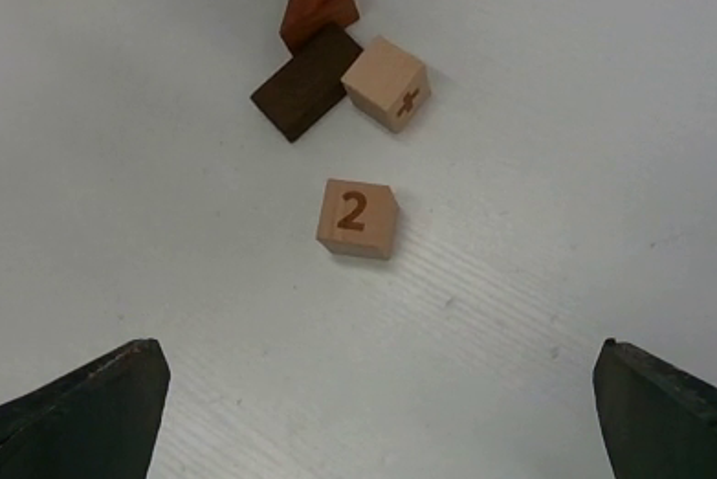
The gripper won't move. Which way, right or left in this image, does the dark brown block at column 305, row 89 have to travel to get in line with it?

right

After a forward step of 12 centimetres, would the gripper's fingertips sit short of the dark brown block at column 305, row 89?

yes

